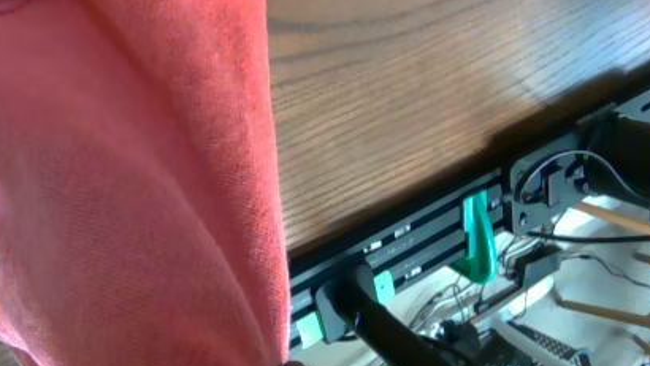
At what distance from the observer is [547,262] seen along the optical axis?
2.069m

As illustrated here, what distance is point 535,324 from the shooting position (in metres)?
2.151

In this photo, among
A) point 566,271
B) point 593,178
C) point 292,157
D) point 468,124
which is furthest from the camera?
point 566,271

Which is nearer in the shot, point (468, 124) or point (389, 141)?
point (389, 141)

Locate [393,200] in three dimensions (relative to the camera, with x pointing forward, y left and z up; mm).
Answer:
(387, -50, -13)

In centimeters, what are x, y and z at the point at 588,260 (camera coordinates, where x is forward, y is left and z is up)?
(220.2, -107.0, -32.0)

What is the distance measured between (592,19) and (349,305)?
0.995 ft

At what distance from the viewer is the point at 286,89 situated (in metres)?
0.313

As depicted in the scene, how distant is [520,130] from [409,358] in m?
0.233

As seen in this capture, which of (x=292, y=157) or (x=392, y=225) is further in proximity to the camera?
(x=392, y=225)

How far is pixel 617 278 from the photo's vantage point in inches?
92.20

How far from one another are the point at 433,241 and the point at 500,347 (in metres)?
1.766

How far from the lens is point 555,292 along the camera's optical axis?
7.064 ft

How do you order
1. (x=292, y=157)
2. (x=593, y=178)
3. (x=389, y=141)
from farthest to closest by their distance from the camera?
(x=593, y=178) > (x=389, y=141) > (x=292, y=157)

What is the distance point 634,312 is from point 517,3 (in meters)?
2.558

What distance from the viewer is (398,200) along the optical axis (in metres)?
0.390

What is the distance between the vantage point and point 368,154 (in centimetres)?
36.2

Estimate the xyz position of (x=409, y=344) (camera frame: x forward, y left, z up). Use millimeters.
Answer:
(295, -47, -92)

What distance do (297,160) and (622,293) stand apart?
2513 millimetres

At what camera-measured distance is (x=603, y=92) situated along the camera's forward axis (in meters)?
0.477

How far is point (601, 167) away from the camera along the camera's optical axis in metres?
0.434

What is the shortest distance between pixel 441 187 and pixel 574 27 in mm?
171

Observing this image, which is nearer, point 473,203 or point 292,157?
point 292,157
